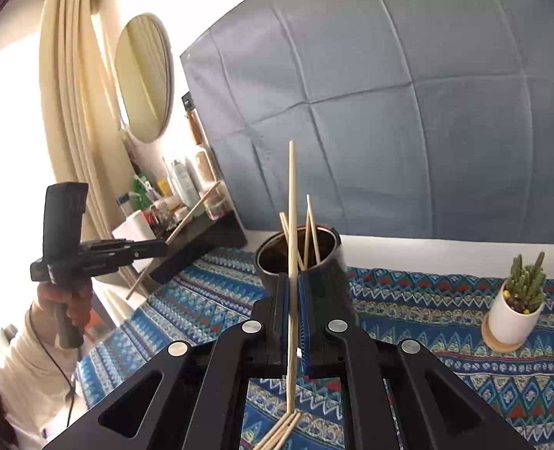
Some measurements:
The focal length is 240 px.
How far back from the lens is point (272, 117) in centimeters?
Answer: 49.9 cm
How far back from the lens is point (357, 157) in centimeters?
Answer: 42.9 cm
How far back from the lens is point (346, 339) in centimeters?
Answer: 7.3 cm
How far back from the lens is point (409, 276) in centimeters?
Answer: 37.2 cm
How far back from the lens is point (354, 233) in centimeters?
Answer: 53.6 cm
